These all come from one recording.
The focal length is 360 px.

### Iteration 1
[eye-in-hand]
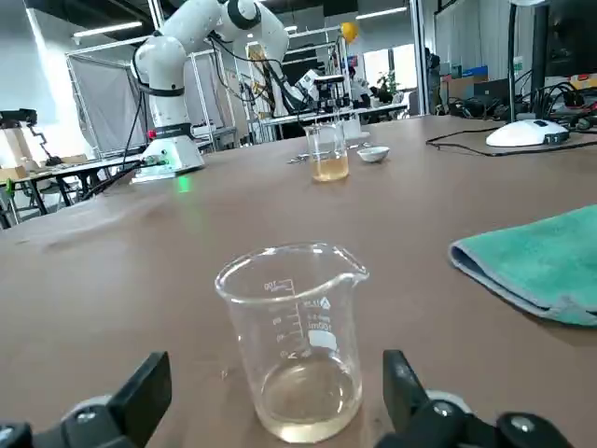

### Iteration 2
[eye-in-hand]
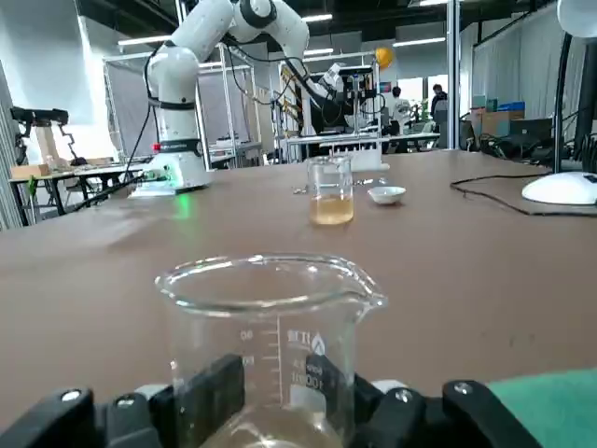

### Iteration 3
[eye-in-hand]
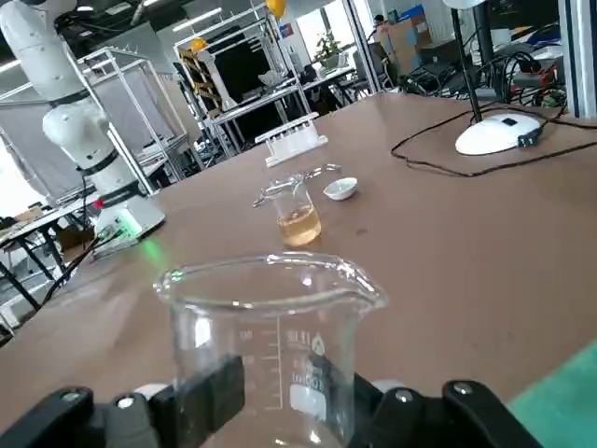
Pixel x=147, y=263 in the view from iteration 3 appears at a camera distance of 0.837 metres.
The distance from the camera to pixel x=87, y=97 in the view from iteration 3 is 0.976 metres.

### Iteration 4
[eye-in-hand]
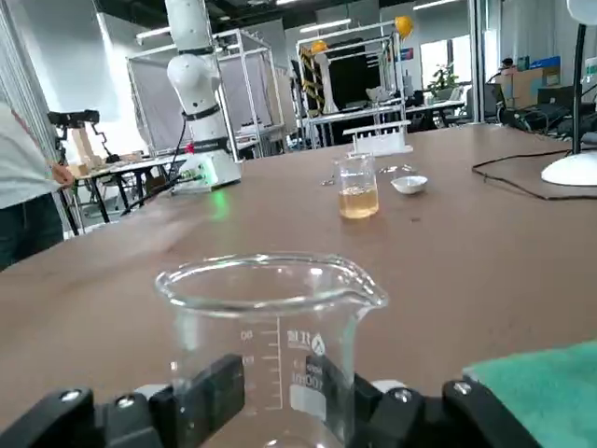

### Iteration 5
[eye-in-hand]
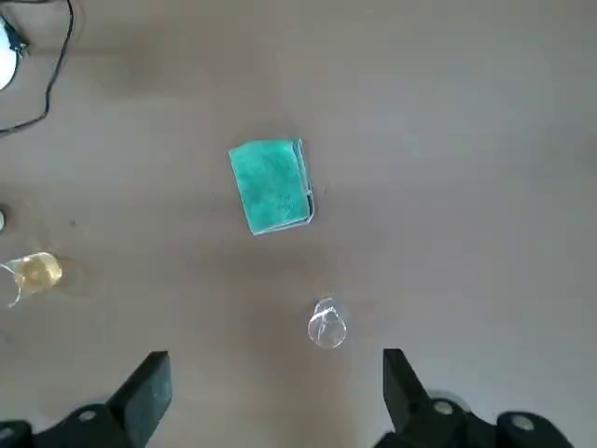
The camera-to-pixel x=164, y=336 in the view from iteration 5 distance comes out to 0.689 metres.
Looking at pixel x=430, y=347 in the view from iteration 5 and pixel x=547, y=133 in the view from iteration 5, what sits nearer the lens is pixel x=547, y=133 in the view from iteration 5.
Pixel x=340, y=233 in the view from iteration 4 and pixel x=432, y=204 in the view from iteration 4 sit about 0.183 metres from each other.
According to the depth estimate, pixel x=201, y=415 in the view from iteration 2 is 0.087 metres from the camera.
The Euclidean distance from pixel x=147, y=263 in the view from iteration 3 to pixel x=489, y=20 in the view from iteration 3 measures 1.296 metres.
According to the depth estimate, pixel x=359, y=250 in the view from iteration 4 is 0.489 metres from the camera.
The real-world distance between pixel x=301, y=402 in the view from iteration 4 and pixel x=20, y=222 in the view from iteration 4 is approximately 1.206 metres.
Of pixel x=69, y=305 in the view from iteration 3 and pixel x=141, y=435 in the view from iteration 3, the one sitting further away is pixel x=69, y=305 in the view from iteration 3.
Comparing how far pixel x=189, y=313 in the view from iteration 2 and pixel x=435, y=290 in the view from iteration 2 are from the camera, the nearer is pixel x=189, y=313 in the view from iteration 2.
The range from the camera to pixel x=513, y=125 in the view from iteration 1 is 0.716 metres.
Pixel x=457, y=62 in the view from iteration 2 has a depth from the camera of 1.518 metres.
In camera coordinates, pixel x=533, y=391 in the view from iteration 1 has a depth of 0.160 metres.
